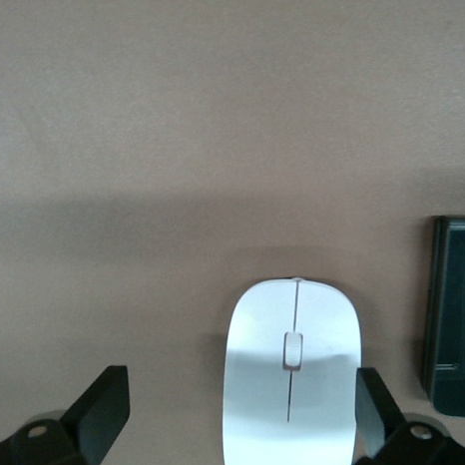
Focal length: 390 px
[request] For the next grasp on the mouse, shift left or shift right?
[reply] right
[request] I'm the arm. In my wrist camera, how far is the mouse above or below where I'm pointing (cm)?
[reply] up: 2.1
